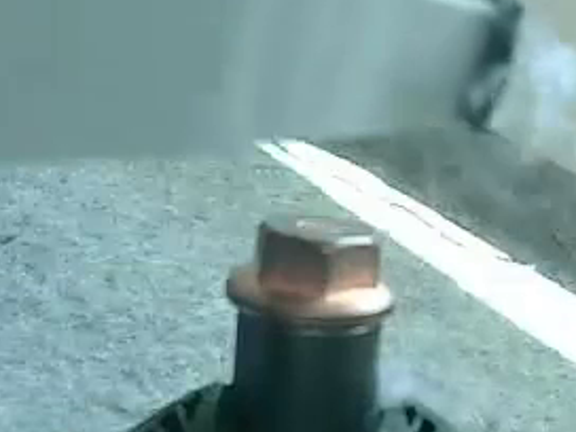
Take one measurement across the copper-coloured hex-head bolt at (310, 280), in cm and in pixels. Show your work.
Real size ≈ 1.2 cm
Edge pixels: (310, 217), (310, 320)
Size in the image = 320 - 217 = 103 px
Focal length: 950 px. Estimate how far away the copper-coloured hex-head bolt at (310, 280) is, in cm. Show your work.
Depth = focal length × real size / size in the image = 950 × 1.2 / 103 = 11.1 cm
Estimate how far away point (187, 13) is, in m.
0.081
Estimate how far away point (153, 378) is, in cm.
32.8
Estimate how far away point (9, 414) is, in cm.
30.2
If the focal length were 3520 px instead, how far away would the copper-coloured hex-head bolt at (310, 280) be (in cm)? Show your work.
Depth = focal length × real size / size in the image = 3520 × 1.2 / 103 = 41.0 cm
